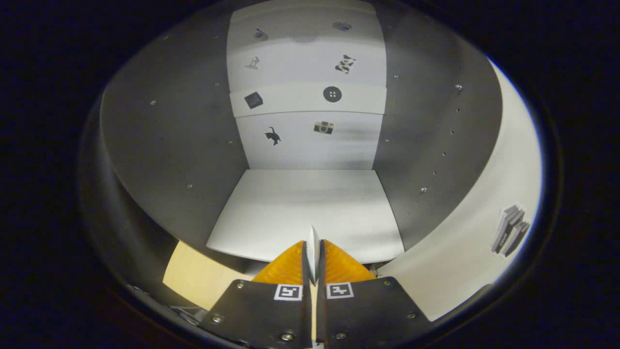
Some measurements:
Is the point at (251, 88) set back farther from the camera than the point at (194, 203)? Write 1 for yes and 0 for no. 1
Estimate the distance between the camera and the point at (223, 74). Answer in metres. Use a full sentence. As far as I can tell, the point at (223, 74) is 0.224 metres from the camera.
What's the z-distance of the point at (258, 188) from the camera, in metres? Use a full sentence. Along the camera's viewing axis, the point at (258, 188) is 0.336 metres out.
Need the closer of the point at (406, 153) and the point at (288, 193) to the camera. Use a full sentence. Of the point at (288, 193) and the point at (406, 153), the one nearer the lens is the point at (406, 153).
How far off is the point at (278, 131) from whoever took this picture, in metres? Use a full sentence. The camera's distance to the point at (278, 131) comes out to 0.346 metres.
